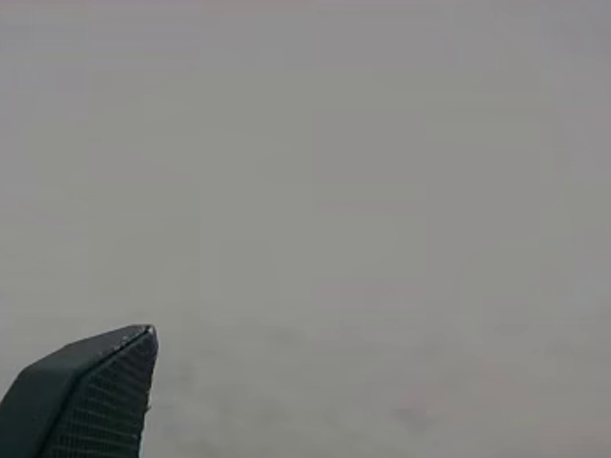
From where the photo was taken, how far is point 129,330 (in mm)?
99

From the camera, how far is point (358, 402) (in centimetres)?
17.3

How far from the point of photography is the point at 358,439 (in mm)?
160

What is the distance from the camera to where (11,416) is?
0.070 meters

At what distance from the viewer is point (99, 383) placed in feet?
0.262

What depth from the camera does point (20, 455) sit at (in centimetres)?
6.4

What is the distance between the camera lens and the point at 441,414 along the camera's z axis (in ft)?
0.542
